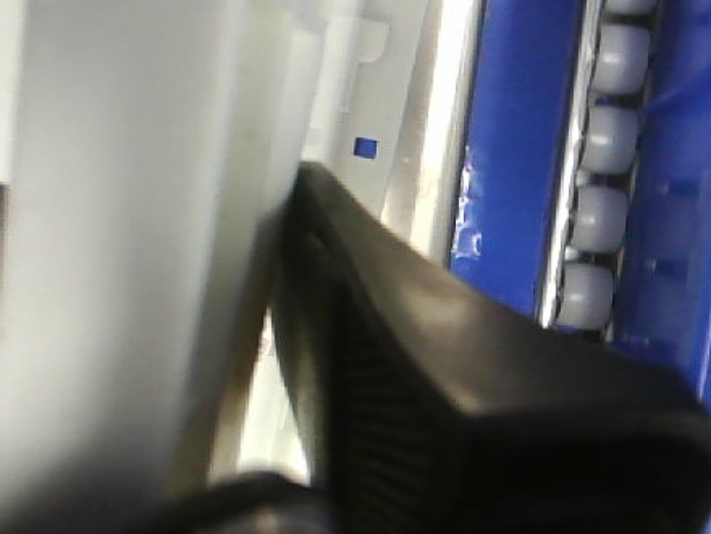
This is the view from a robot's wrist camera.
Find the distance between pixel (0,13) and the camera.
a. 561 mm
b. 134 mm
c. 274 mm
c.
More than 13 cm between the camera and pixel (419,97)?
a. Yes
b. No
a.
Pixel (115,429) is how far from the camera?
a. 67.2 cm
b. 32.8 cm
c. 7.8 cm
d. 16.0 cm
c.
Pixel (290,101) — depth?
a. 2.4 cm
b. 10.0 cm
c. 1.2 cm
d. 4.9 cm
b.
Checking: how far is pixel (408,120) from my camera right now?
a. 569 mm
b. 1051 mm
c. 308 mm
c.
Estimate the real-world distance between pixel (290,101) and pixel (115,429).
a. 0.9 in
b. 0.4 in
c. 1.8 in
c.
